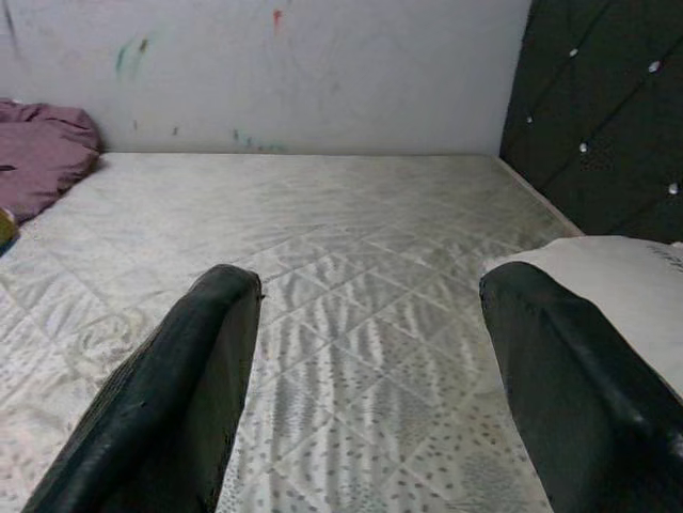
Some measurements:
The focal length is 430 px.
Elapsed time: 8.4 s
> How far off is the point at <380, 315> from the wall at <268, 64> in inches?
33.8
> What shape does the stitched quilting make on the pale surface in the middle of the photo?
Diamonds
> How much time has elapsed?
8.4 s
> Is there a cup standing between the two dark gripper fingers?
No, there is no cup between the gripper fingers.
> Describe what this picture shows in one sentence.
Two dark gripper fingers reach over a pale quilted mattress, with a marked light-coloured wall behind it, purple fabric on the left, and a white pillow and dark tufted panel on the right.
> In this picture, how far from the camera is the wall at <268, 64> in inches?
47.7
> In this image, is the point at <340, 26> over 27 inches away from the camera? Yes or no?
yes
